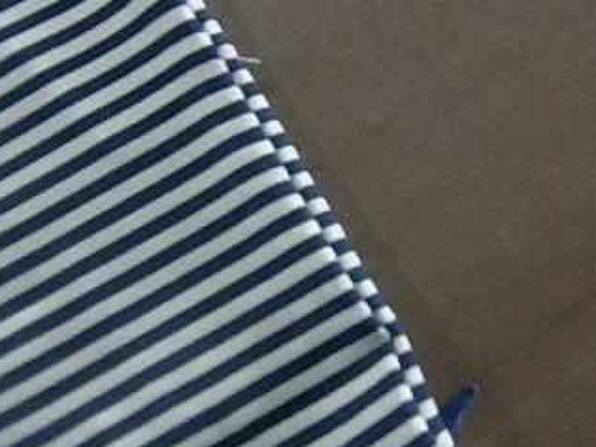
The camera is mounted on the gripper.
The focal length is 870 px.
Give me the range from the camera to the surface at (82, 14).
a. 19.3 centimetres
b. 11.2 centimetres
a
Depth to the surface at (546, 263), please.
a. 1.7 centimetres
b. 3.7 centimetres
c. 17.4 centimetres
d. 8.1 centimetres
c
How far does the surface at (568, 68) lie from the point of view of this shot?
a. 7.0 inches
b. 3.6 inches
a
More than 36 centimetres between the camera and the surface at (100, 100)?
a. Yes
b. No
b
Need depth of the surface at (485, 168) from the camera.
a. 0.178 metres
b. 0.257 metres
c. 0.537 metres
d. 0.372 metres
a
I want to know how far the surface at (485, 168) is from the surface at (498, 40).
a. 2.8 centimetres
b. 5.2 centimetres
a
